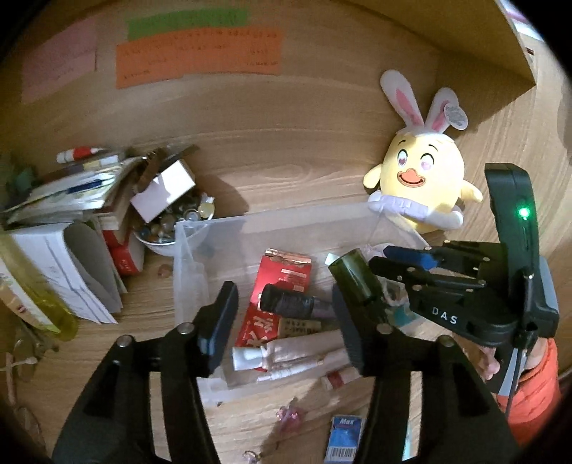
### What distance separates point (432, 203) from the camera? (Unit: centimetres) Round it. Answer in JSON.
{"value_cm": 27}

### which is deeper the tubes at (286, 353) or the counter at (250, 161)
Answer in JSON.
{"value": "counter"}

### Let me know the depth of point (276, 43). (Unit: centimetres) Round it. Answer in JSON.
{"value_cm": 20}

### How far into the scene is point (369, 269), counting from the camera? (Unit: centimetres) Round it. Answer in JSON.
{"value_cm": 20}

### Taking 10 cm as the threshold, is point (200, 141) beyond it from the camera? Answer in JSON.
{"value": true}

